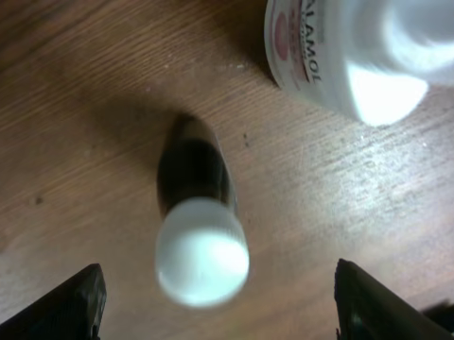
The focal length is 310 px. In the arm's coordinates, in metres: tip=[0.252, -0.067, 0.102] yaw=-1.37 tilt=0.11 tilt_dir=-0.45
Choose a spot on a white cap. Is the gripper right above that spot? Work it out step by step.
White cap: at (201, 244)
Going straight down, the gripper lands at: (207, 281)
Gap right in the image: about -0.002 m
Gap up in the image: about 0.012 m
Image right, in the arm's axes = (cos(yaw), sin(yaw)) = (cos(-1.37), sin(-1.37)) = (0.199, -0.980)
Image up, in the arm's axes = (-sin(yaw), cos(yaw)) = (0.980, 0.199)
Move = gap right * image right + gap up * image up = -0.002 * (0.199, -0.980) + 0.012 * (0.980, 0.199) = (0.011, 0.004) m
Target = tip + move = (0.252, -0.067) + (0.011, 0.004) = (0.263, -0.063) m
Distance to move = sqrt(0.011^2 + 0.004^2) = 0.012 m
Lined up (within 0.02 m)? 0.012 < 0.02, so yes
